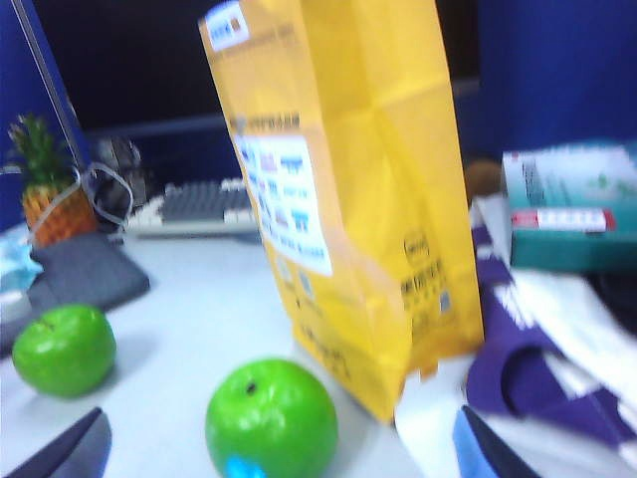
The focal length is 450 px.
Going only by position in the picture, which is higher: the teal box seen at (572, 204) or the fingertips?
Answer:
the teal box seen at (572, 204)
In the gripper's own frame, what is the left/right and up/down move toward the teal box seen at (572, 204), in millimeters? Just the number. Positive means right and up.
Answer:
[200, -84]
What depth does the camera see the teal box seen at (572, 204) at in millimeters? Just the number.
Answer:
360
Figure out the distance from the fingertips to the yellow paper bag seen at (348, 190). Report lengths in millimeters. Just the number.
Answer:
174
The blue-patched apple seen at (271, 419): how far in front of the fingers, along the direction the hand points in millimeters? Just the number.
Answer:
103
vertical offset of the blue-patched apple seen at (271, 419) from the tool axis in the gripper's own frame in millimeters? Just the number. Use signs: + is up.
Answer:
-141
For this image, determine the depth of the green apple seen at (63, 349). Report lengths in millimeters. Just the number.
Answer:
381
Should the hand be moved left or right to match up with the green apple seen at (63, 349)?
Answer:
left
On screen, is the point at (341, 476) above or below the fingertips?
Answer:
below
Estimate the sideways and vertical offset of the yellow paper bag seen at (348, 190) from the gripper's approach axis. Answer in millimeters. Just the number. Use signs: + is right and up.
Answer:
[19, -29]
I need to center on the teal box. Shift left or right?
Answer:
right
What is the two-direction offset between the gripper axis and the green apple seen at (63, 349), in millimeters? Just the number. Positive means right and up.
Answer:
[-214, -197]
